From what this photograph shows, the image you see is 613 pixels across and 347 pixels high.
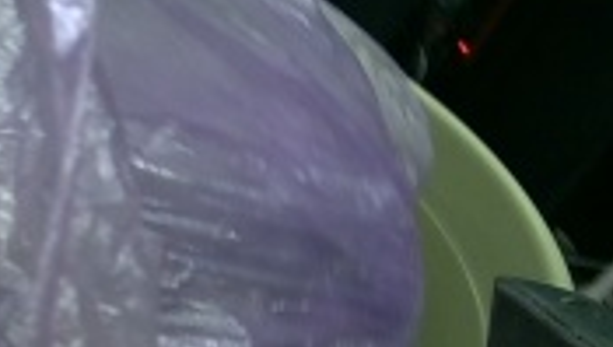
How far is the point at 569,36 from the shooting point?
6.102 feet

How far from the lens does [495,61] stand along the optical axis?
2.077 m

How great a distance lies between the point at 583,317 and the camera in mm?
92

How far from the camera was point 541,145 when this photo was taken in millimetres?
1867

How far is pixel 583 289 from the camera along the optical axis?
78.91 inches

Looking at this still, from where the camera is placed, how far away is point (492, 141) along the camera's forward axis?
2.027 meters

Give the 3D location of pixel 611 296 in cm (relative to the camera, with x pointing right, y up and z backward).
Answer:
(77.5, -32.4, -208.5)

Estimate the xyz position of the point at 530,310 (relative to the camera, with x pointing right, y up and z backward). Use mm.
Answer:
(26, -16, -94)

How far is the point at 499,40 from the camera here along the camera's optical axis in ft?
6.845

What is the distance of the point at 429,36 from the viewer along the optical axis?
2.052 metres

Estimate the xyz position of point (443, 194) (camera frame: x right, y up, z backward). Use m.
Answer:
(0.050, -0.009, -0.298)

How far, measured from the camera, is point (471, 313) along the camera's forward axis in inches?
10.44
